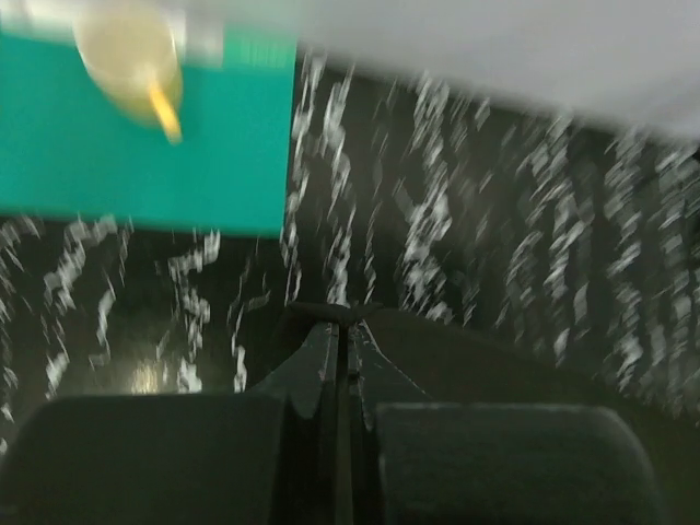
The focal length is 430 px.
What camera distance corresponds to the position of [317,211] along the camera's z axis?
1.700 feet

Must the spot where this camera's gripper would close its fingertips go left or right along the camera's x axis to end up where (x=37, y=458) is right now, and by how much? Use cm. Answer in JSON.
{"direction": "left", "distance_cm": 2.1}

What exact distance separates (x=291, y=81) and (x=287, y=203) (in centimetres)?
15.1

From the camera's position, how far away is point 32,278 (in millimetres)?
424

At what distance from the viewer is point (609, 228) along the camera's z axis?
2.117ft

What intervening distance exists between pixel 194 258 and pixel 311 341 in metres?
0.393

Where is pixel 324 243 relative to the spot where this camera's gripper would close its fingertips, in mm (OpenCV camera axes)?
(-31, -47, 366)

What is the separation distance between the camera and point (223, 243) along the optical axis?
0.482 m

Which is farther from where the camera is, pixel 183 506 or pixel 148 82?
pixel 148 82

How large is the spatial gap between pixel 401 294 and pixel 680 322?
18.57 inches

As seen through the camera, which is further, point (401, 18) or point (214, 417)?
point (401, 18)

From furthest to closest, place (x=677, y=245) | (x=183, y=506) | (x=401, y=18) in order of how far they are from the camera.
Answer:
1. (x=677, y=245)
2. (x=401, y=18)
3. (x=183, y=506)

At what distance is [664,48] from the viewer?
0.500 metres

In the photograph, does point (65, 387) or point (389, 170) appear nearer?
point (65, 387)

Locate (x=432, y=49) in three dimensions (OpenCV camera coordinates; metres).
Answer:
(0.100, -0.268, 0.523)

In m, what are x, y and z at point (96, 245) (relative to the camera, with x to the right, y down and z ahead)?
(-0.268, -0.022, 0.445)

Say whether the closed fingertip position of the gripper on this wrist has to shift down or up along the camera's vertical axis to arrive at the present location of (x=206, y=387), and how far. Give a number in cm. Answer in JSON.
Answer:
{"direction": "down", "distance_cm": 11.1}

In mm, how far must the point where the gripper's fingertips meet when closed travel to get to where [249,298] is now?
351

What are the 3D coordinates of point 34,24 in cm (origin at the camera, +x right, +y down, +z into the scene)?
(-33.8, -25.8, 45.0)

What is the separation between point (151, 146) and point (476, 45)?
1.307ft

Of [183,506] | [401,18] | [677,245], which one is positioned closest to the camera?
[183,506]

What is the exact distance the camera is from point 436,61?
547 mm

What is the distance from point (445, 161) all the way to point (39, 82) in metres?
0.479

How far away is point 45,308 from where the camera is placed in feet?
1.388

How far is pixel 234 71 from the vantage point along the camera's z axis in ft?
1.640

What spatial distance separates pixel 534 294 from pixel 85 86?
1.981ft

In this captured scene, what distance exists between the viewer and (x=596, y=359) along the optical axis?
23.75 inches
